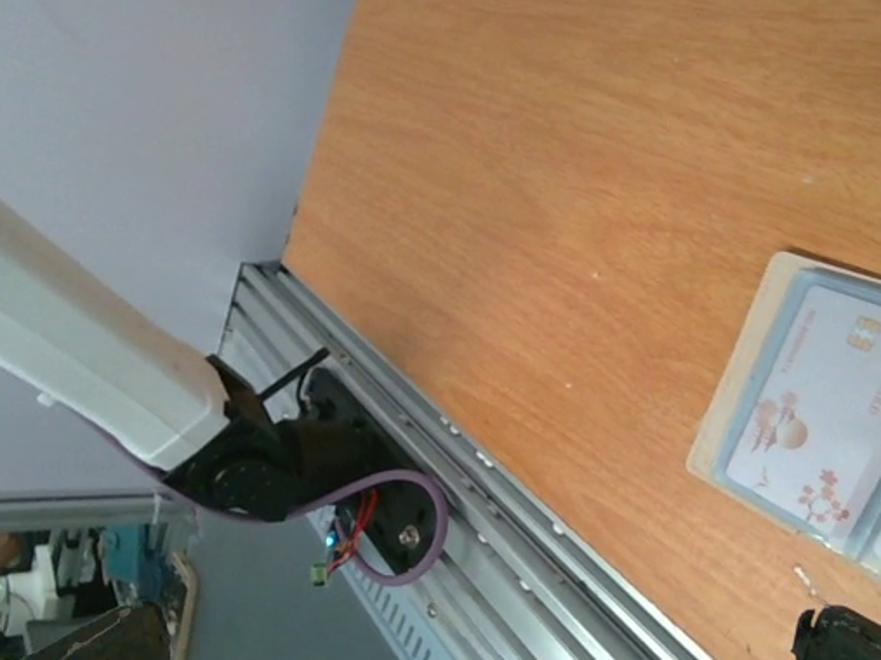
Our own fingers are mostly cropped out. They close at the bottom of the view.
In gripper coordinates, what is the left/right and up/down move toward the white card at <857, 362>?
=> right 0.140 meters; down 0.026 meters
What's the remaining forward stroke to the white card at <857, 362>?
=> 0.165 meters
